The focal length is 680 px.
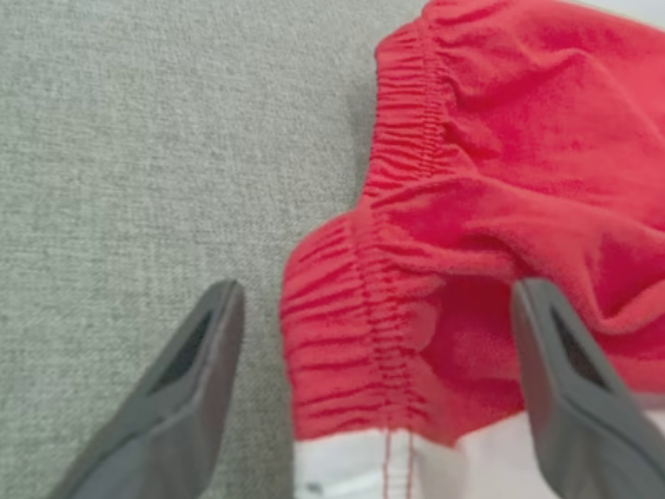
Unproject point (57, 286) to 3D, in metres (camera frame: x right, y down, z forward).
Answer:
(-0.053, 0.007, 0.134)

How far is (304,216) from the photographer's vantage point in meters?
0.170

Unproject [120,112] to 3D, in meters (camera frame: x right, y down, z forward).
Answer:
(-0.053, -0.034, 0.172)

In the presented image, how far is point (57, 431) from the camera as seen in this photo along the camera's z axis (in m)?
0.117

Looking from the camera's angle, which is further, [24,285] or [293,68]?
[293,68]

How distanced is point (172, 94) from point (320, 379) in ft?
0.328

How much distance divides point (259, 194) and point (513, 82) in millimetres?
87

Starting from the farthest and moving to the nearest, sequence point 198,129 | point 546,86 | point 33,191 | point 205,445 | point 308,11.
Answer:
point 308,11 > point 546,86 > point 198,129 > point 33,191 > point 205,445

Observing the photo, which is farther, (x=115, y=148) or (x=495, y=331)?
(x=115, y=148)

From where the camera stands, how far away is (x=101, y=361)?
5.03 inches

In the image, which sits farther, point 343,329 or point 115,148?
point 115,148

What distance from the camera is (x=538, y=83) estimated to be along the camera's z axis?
8.19 inches

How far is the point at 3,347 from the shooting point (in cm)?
12.3

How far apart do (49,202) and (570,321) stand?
0.109m

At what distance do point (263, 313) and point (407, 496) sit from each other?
0.053 meters

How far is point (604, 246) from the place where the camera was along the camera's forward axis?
5.83 inches

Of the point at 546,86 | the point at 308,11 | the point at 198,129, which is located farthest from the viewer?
the point at 308,11

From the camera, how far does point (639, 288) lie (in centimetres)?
15.1

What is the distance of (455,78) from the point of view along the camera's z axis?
0.193 m

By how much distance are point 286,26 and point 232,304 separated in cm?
15.9

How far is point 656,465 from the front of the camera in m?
0.068

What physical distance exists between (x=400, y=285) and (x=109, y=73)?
0.105 meters

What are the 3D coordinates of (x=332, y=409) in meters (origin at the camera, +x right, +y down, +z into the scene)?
(0.000, 0.027, 0.116)
